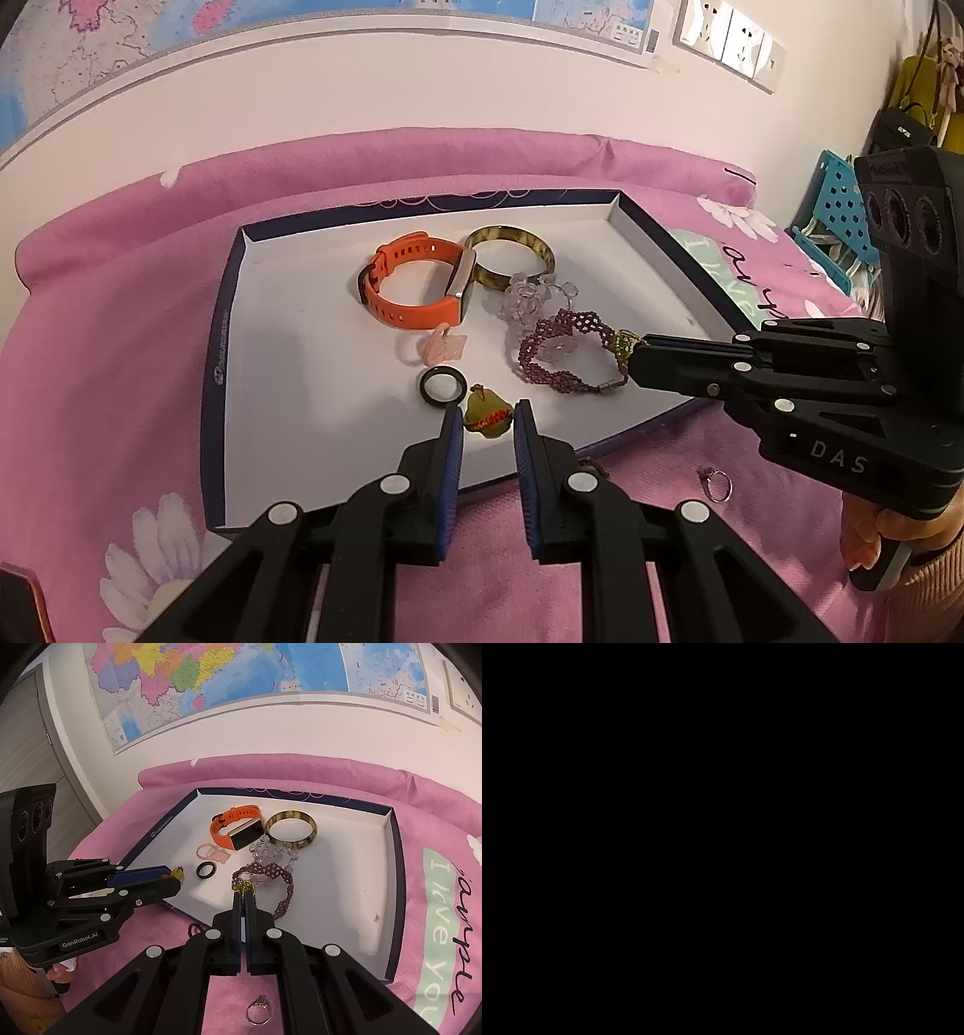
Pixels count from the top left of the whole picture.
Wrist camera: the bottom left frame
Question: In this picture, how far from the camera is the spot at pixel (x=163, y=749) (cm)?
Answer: Roughly 44.1 centimeters.

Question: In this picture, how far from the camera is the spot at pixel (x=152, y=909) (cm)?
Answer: Roughly 17.8 centimeters.

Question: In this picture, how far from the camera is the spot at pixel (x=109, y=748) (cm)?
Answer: Roughly 56.4 centimeters.

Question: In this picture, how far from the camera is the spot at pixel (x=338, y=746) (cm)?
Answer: Roughly 24.5 centimeters.

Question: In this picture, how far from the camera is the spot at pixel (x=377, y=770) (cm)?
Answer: Roughly 21.7 centimeters.

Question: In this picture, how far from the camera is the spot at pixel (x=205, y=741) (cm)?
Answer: Roughly 36.6 centimeters.

